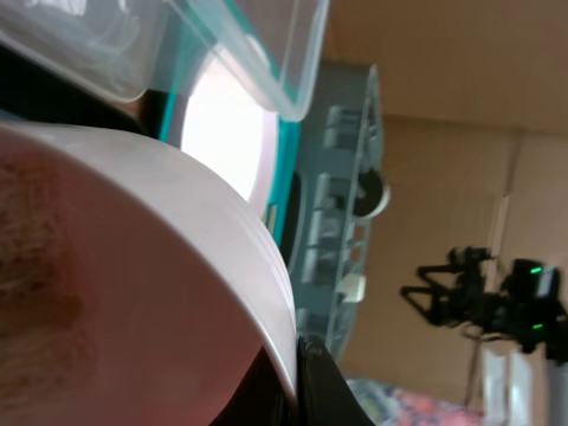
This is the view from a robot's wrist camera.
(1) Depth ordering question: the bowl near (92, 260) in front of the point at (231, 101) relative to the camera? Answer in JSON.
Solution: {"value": true}
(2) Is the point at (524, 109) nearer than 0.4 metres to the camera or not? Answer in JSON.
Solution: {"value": false}
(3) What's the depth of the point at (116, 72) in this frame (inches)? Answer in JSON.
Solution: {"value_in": 8.0}
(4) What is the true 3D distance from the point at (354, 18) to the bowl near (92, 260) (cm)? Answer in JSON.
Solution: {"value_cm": 66.2}
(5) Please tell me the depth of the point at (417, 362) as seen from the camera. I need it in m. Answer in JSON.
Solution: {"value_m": 1.135}
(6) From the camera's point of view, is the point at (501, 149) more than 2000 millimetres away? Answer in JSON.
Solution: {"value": false}
